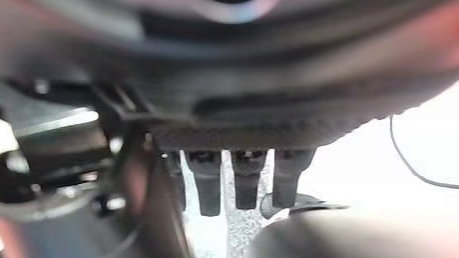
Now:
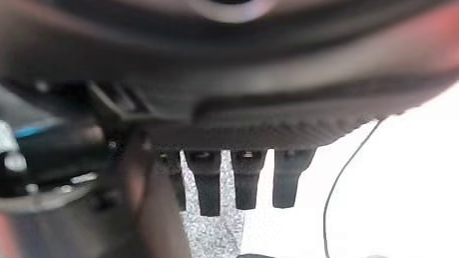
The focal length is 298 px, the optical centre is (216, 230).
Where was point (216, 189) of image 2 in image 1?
on the gripper
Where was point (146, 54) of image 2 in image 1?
on the gripper
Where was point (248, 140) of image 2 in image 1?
on the gripper
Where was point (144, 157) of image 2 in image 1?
on the gripper
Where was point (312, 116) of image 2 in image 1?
on the gripper
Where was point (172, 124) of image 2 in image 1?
on the gripper
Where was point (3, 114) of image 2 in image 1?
on the gripper
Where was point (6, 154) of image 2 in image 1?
on the gripper
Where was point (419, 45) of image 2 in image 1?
on the gripper
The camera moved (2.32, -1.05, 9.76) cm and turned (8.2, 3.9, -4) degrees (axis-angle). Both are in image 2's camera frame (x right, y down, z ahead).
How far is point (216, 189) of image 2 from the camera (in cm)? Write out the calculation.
Same point in image 1: it moves with the camera, so can't triangulate
Depth: about 14.0 cm
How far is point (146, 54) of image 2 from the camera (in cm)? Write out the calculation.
Same point in image 1: it moves with the camera, so can't triangulate
Depth: about 4.5 cm
